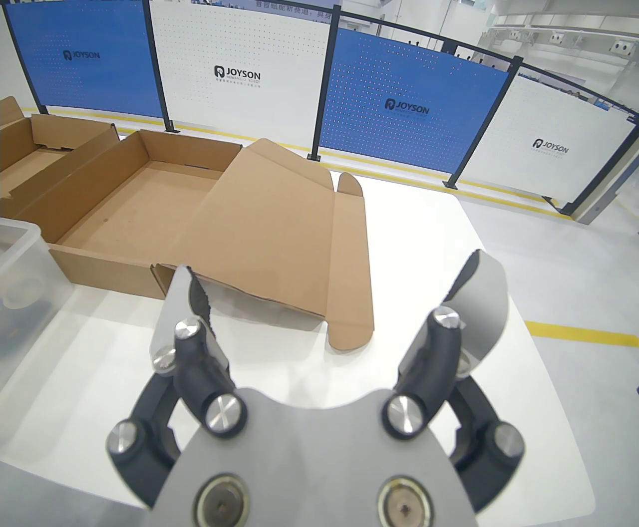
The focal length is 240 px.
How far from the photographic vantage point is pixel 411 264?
40.8 cm

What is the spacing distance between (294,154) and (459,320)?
0.502m

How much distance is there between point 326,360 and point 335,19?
2388 millimetres

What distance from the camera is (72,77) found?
2101 millimetres

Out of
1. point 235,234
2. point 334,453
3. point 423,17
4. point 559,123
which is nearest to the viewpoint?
point 334,453

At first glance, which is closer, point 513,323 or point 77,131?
point 513,323

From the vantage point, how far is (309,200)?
1.475 feet

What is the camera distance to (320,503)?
0.045 m

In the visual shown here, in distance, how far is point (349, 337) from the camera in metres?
0.289

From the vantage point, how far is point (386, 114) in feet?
7.038

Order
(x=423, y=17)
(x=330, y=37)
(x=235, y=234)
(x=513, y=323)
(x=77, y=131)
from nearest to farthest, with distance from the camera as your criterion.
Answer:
1. (x=235, y=234)
2. (x=513, y=323)
3. (x=77, y=131)
4. (x=330, y=37)
5. (x=423, y=17)

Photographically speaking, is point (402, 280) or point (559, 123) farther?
point (559, 123)

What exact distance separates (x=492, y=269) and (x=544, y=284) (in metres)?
2.194

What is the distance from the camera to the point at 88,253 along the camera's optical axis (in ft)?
0.809

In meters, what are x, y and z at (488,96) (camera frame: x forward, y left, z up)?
(1.921, -1.441, 1.335)

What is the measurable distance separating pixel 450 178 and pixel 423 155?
0.407 meters

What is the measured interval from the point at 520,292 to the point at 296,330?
1857 mm

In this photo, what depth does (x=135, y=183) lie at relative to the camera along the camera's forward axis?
1.435 ft

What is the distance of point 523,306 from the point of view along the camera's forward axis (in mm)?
1455

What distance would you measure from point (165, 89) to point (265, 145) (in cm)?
252.8

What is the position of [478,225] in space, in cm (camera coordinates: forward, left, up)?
(202.9, -138.0, 24.4)

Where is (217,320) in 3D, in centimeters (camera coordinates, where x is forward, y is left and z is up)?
(28.8, 12.3, -8.1)
